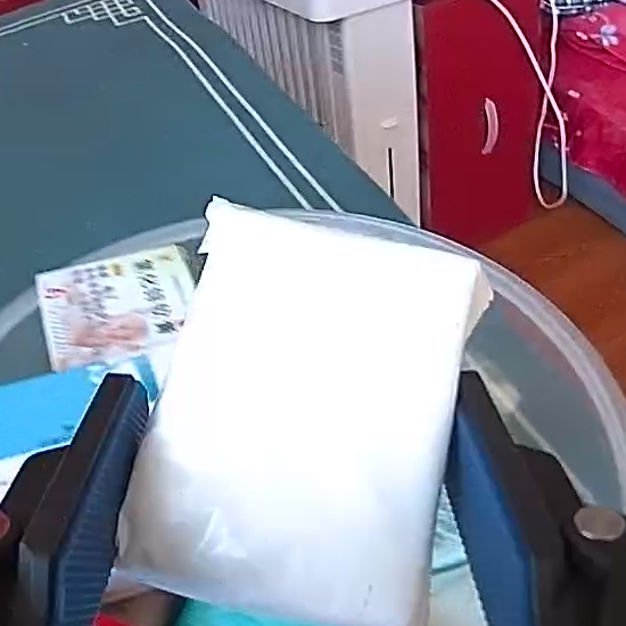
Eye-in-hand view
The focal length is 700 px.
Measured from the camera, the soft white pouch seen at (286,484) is 0.10 m away.
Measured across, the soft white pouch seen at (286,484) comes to 0.05 m.
